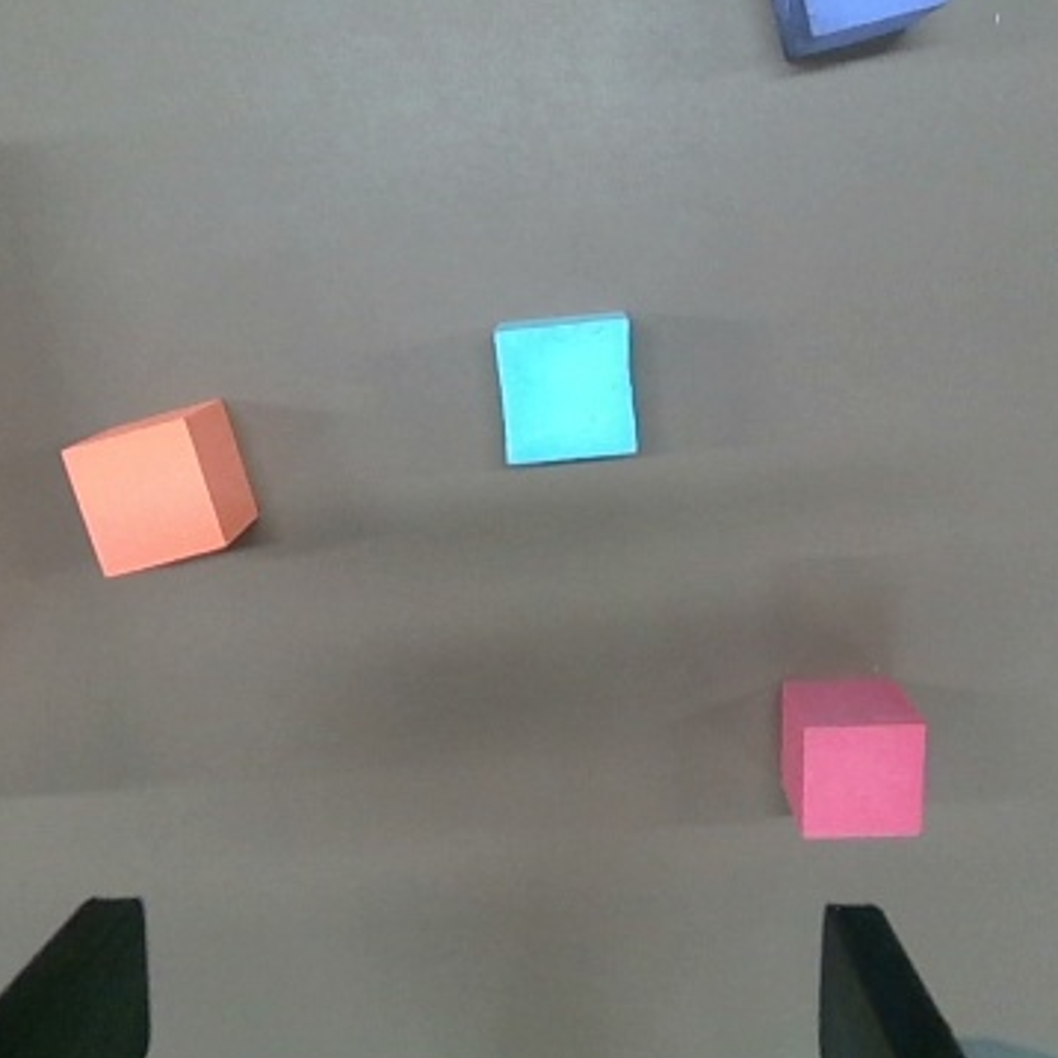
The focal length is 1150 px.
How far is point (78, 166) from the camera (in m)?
0.541
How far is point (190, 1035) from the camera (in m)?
0.647
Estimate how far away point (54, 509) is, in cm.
57.8
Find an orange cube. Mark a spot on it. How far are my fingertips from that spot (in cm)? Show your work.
Where the fingertips would meet: pixel (490, 930), depth ≈ 16.4 cm
Orange cube: pixel (161, 486), depth ≈ 51.5 cm
Forward = object depth - fingertip depth = 51.5 - 16.4 = 35.1 cm
Right of the fingertips ≈ -17.0 cm
Down from the fingertips ≈ -6.7 cm
Straight-line distance = √(forward² + right² + down²) = √(35.1² + (-17.0)² + (-6.7)²) = 39.6 cm
